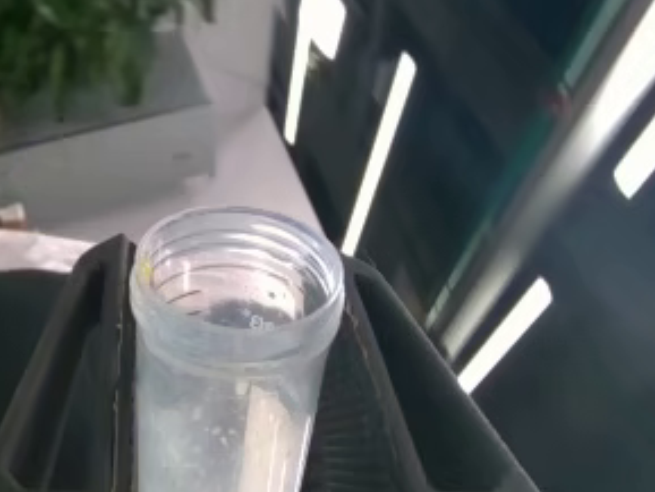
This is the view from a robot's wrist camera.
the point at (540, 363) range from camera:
495.9 cm
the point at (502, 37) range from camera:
451.7 cm
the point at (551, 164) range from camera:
360.2 cm
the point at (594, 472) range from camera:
474.7 cm
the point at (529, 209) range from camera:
385.2 cm
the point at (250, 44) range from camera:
390.9 cm
